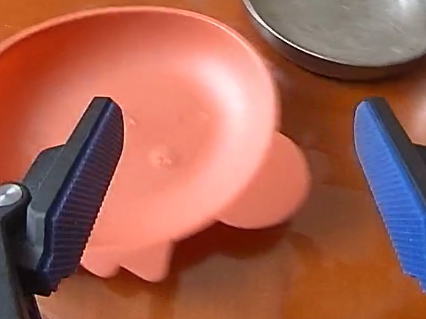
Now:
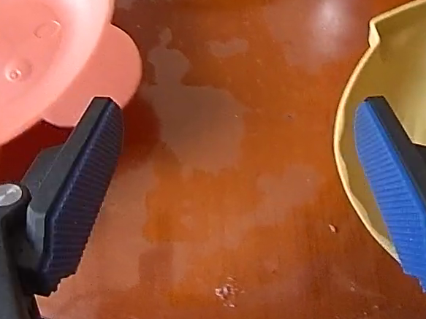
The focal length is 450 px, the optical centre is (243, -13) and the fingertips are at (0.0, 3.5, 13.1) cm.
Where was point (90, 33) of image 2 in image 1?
[253, 135]
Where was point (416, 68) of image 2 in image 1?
out of view
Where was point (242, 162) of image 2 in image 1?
[377, 256]
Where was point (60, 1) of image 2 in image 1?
[208, 92]
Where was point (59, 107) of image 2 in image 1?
[234, 209]
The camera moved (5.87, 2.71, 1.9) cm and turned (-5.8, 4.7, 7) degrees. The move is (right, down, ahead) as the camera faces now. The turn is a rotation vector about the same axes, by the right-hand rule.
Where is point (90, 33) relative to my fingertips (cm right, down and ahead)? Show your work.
In image 1: (253, 135)
Lens distortion: small
Without the rotation = (253, 135) rotated by (5.8, -4.7, -7) degrees = (231, 86)
Disparity in x = 231 − 90 = 141 px
Pixels from centre = 231 − 243 = -12 px
Depth = (focal length × move right − pixels from centre × move ahead) ÷ disparity = (450 × 5.87 − (-12) × 1.9) ÷ 141 = (2641.5 − (-22.8)) ÷ 141 = 2664.3 ÷ 141 = 18.9 cm
Right of the camera ≈ -6.7 cm
Down from the camera ≈ 2.0 cm
From the fingertips = (right, down, depth) − fingertips = (-6.7, 2.0, 18.9) − (0.0, 3.5, 13.1) = (-6.7, -1.5, 5.8) cm
Would closing now pinch that exact spot? no
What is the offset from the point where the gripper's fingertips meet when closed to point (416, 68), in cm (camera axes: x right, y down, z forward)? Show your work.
In image 1: out of view, so can't triangulate
Depth ≈ 18.4 cm
Right of the camera ≈ 7.6 cm
Down from the camera ≈ 3.6 cm
From the fingertips = (right, down, depth) − fingertips = (7.6, 3.6, 18.4) − (0.0, 3.5, 13.1) = (7.6, 0.1, 5.3) cm
Would closing now pinch that exact spot? no
